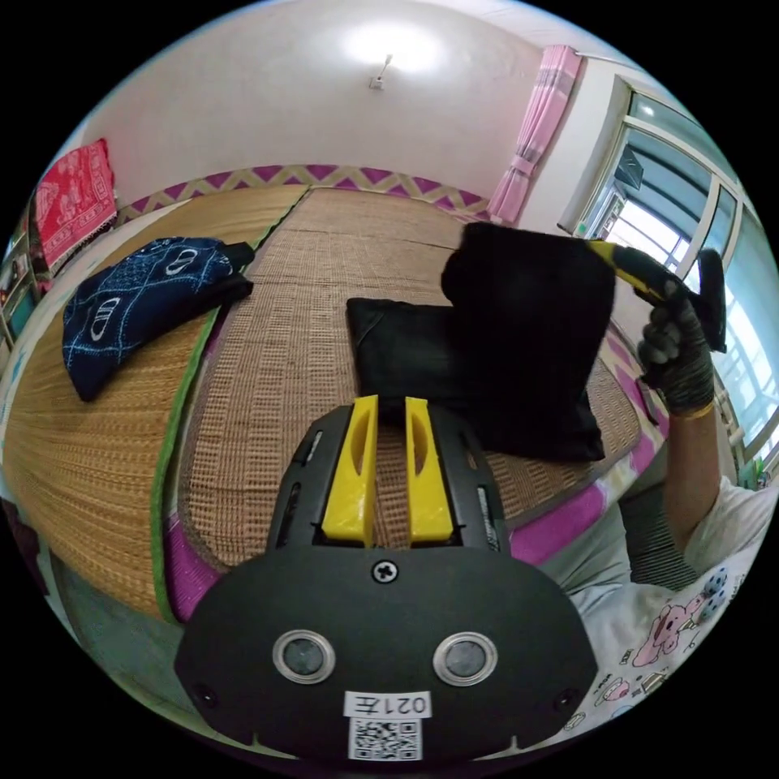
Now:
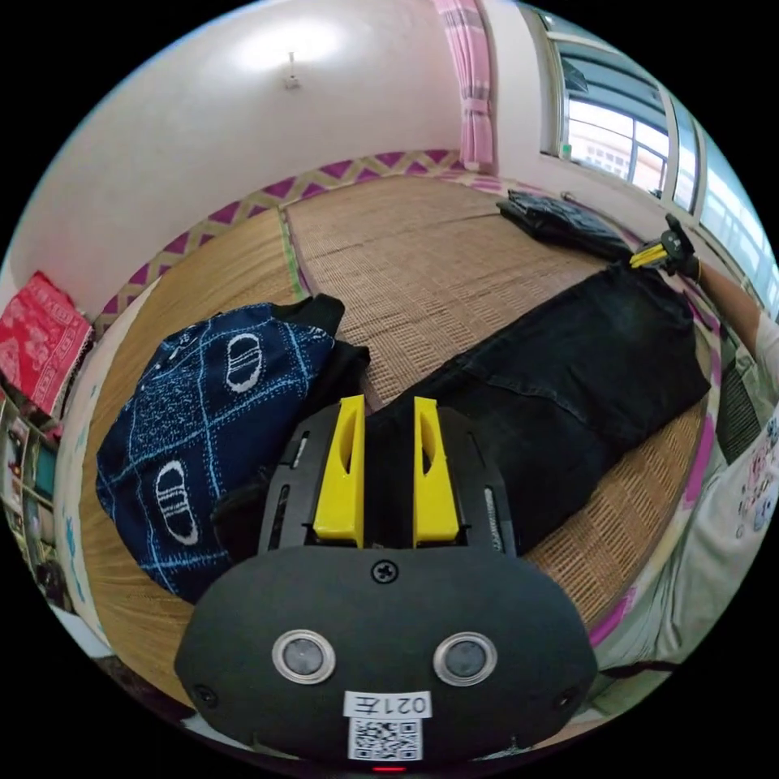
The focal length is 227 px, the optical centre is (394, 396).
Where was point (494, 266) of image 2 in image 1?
[404, 274]
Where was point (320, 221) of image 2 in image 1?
[325, 208]
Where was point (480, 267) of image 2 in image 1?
[391, 271]
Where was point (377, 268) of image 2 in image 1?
[316, 250]
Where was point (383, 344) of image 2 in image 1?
[269, 289]
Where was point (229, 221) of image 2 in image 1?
[266, 180]
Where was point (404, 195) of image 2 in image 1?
[406, 215]
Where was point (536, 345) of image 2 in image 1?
[369, 321]
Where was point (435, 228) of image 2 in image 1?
[393, 241]
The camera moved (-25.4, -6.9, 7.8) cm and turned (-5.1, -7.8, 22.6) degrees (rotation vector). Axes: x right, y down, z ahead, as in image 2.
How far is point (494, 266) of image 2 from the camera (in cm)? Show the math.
Match in image 1: (404, 274)
Lens distortion: too large to triangulate
Depth ≈ 42.2 cm
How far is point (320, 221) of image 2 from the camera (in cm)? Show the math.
Match in image 1: (325, 208)
Lens distortion: too large to triangulate
Depth ≈ 76.2 cm
